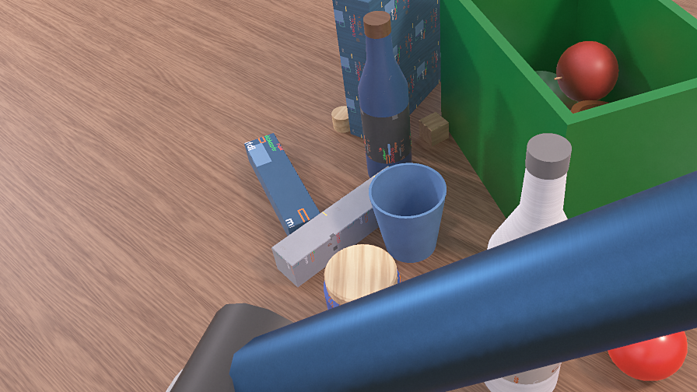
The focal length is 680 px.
Measure the cylinder at (341, 119) to pixel (413, 131), straight line. In meters, please. Number only. Answer: 0.104
how far away is the cup at (408, 200) from the camera in this shot
In meters, please. Number only. Answer: 0.811
how far away is the cylinder at (341, 119) from the camera in this shot
In meters, please. Number only. Answer: 0.959
Distance of the box at (281, 183) from camera < 0.6 m? Answer: no
Tell me the distance from the viewpoint to pixel (495, 117). In meters, please. Number only. Answer: 0.770
Answer this for the image: pixel (413, 167) closer to the camera than pixel (421, 304)? Answer: no
In three-dimensional space, how far apart are the box at (281, 183) and the cup at (408, 200) in meters? Number only. Answer: 0.168
